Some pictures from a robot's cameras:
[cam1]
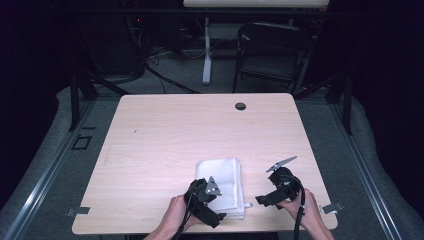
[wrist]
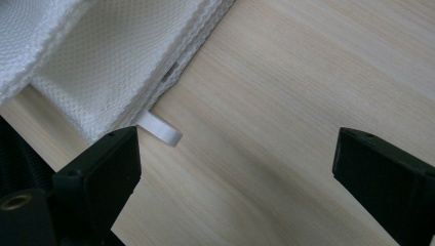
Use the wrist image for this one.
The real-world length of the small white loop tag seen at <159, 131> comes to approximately 3 cm.
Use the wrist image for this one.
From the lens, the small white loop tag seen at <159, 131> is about 15 cm away.
